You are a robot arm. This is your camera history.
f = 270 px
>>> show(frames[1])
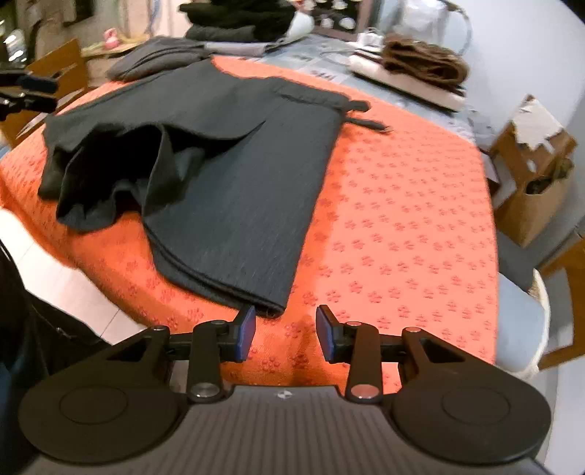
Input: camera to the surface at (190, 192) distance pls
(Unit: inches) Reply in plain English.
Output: About 9.2 in from the camera.
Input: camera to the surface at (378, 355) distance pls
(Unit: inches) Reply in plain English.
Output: Looks like 2.9 in.
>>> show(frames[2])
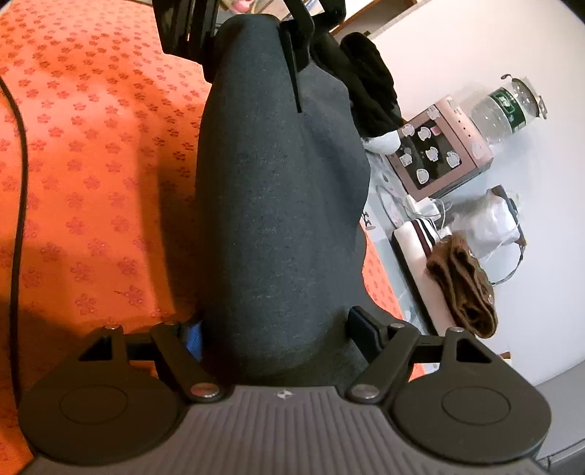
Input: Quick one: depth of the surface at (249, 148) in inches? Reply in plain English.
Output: 4.0 in or so.
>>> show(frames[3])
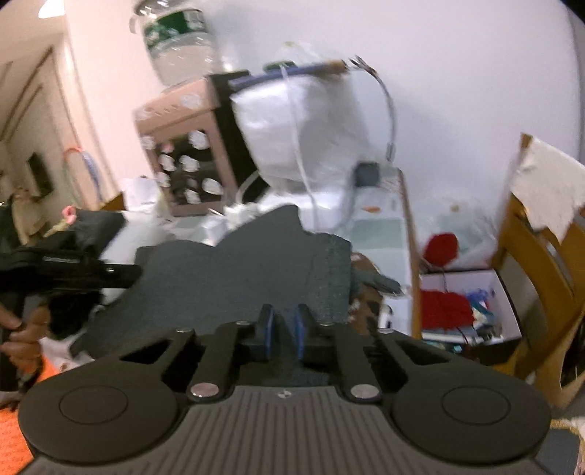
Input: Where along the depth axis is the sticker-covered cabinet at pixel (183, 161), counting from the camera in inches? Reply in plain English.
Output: Approximately 25.1 in.
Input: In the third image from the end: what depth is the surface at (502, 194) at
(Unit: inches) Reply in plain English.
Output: Looks like 31.3 in.
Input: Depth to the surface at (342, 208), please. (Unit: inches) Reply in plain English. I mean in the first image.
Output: I'd estimate 10.4 in.
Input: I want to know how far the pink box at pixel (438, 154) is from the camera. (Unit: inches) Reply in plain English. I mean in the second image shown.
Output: The depth is 31.0 in.
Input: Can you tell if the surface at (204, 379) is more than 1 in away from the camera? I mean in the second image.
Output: yes
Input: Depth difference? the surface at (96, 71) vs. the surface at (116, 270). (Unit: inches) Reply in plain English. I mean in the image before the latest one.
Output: Close to 1.5 in.
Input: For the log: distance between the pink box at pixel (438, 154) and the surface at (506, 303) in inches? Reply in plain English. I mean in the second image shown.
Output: approx 27.3 in
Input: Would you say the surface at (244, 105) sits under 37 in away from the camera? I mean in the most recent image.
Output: yes
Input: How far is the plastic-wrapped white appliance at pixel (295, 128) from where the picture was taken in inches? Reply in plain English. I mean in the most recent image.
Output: 14.9 in or so.
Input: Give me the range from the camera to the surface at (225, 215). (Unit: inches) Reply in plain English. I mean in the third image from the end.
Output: It's roughly 8.6 in from the lens.
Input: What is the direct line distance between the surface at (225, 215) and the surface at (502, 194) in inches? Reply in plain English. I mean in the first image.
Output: 42.2 in
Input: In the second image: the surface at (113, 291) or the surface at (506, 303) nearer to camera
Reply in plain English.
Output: Going with the surface at (113, 291).
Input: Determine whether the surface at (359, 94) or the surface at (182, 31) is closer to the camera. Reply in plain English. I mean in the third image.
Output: The surface at (182, 31).
